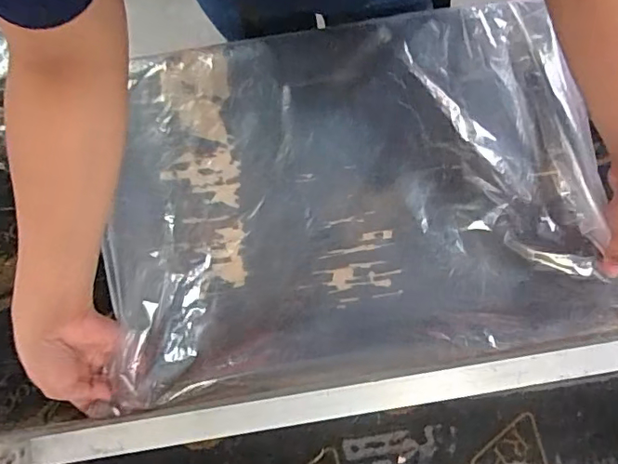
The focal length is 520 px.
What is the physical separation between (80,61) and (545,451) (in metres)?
0.525

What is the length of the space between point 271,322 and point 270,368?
1.80 inches

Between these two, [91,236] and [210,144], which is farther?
[210,144]

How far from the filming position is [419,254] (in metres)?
0.535

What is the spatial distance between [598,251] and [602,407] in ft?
0.512

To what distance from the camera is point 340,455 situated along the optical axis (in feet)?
1.708

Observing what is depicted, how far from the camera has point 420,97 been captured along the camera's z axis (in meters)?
0.560

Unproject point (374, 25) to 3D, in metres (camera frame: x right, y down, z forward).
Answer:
(0.075, -0.235, 0.575)

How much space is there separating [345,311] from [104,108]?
0.289m

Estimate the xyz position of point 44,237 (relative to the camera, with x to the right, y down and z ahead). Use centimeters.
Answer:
(-19.9, 0.3, 42.3)

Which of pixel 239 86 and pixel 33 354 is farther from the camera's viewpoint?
pixel 239 86

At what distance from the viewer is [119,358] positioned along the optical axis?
1.705 ft

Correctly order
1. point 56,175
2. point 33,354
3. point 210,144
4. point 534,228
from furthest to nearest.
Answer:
point 210,144
point 534,228
point 33,354
point 56,175

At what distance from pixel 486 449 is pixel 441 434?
45mm

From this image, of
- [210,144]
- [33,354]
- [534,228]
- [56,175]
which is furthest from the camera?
[210,144]

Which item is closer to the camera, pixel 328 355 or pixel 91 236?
pixel 91 236

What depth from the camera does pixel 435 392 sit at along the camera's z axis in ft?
1.541

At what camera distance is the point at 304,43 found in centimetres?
58.1

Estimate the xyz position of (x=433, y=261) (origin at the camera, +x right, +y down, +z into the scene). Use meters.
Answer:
(0.131, 0.030, 0.532)

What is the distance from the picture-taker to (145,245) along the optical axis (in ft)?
1.836

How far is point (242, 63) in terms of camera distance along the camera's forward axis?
0.586 m

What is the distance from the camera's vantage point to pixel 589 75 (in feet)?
1.368

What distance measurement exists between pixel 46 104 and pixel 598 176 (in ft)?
1.611
